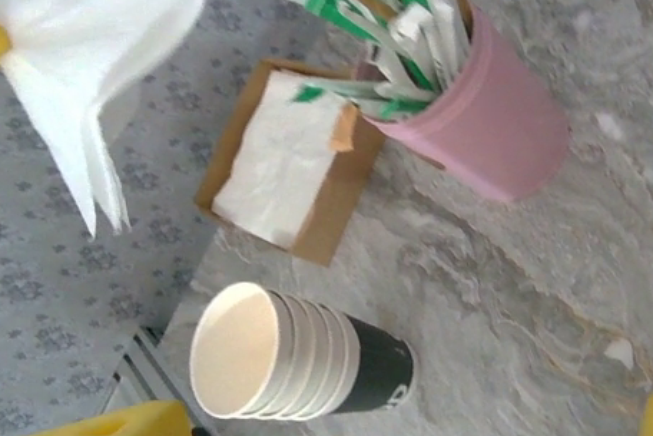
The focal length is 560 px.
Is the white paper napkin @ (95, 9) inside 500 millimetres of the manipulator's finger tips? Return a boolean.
true

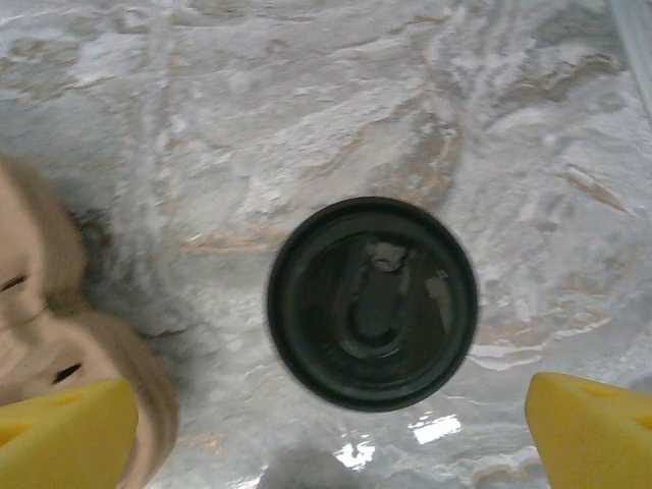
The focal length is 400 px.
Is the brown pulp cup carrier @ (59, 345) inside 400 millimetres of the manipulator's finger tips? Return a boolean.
true

